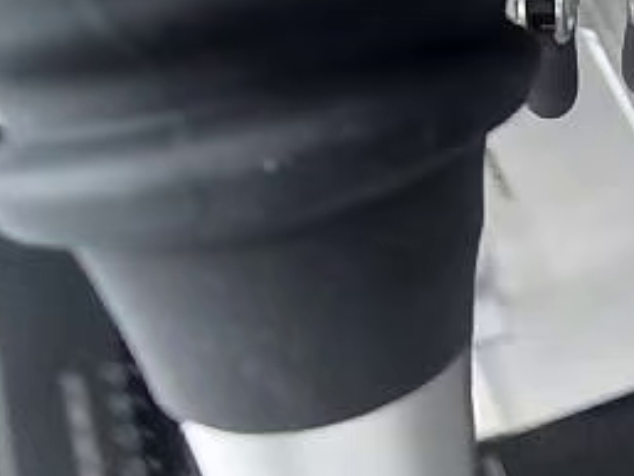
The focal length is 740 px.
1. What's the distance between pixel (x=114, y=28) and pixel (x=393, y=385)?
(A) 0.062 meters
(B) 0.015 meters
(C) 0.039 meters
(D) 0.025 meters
(C) 0.039 meters
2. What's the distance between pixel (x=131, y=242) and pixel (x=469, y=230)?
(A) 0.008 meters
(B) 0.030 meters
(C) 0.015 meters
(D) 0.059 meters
(B) 0.030 meters
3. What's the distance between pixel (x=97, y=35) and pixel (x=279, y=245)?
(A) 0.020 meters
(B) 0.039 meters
(A) 0.020 meters
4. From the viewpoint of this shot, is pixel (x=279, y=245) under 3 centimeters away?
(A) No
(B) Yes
(A) No
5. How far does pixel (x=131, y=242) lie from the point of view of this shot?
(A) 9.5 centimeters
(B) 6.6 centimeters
(B) 6.6 centimeters
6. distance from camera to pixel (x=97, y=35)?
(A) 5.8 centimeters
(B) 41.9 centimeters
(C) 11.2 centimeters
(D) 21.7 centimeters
(A) 5.8 centimeters
